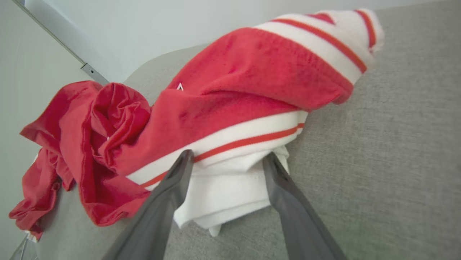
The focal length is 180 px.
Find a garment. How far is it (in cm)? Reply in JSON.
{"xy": [283, 67], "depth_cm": 8.2}
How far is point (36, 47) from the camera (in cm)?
70.8
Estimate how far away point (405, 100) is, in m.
0.115
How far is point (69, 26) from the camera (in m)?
0.825
